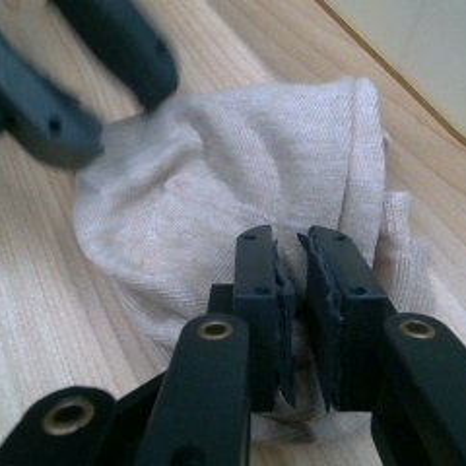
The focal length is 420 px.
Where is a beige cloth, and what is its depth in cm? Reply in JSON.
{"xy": [247, 158], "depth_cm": 10.0}
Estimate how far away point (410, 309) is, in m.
0.099
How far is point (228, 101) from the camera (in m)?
0.104
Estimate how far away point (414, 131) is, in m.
0.151
